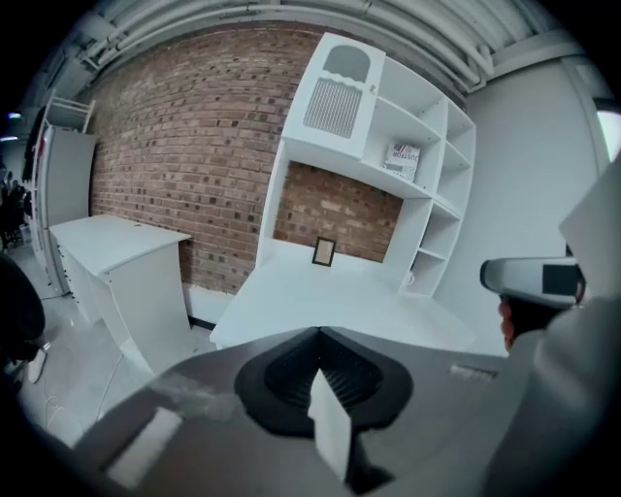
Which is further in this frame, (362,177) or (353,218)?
(353,218)

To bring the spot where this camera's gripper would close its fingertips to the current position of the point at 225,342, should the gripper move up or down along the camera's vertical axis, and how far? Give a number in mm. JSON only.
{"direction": "down", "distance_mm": 131}

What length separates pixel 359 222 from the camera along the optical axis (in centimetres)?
85.1

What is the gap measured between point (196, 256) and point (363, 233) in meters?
1.085

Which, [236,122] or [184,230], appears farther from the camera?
[184,230]

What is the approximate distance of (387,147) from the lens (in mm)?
660

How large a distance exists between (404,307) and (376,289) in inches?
5.87

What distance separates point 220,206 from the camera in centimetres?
74.8

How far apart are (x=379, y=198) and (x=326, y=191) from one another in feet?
1.089

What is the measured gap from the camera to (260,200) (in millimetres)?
768

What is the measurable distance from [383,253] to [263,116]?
111.7cm

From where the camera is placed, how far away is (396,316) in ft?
1.519

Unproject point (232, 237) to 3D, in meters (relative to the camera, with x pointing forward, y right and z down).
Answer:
(0.806, -0.482, -0.072)

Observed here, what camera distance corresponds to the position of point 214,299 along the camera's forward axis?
0.874 m

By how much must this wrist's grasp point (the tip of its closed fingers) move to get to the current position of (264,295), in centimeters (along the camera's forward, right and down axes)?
(30.5, -15.4, 8.5)

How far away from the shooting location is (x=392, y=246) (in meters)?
0.797

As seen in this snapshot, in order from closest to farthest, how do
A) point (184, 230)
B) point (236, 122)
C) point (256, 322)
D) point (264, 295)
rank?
point (256, 322), point (264, 295), point (236, 122), point (184, 230)

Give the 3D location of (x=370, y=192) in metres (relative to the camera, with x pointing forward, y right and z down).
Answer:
(0.802, 0.336, -0.337)

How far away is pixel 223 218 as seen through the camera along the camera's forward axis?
770mm

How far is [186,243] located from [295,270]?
76.7 centimetres

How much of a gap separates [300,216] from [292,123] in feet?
1.550

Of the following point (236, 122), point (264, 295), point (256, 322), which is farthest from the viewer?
point (236, 122)

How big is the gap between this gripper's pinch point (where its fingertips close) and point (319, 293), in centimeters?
41.4

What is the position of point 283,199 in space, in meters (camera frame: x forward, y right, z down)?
(0.774, -0.163, -0.276)

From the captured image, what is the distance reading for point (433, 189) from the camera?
53.8cm

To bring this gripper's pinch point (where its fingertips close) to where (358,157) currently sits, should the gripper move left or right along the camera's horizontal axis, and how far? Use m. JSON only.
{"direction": "right", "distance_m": 0.153}

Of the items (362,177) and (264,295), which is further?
(362,177)
